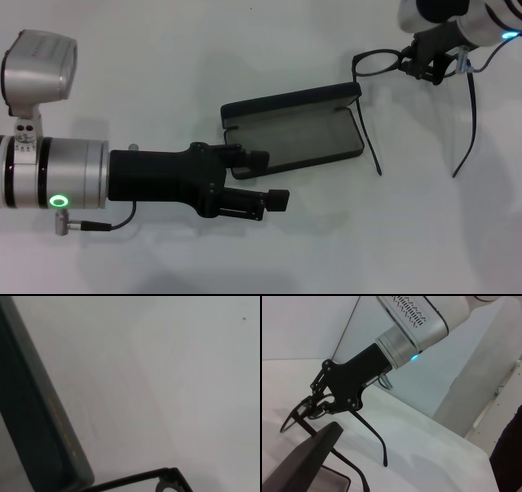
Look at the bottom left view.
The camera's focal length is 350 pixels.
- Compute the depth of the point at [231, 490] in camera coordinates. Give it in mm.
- 254 millimetres
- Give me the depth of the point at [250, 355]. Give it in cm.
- 31.5 centimetres
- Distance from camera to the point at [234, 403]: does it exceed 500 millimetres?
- no
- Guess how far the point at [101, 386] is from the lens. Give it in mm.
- 244 millimetres
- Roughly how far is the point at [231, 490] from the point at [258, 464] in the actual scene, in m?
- 0.036 metres
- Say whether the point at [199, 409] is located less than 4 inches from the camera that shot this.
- no
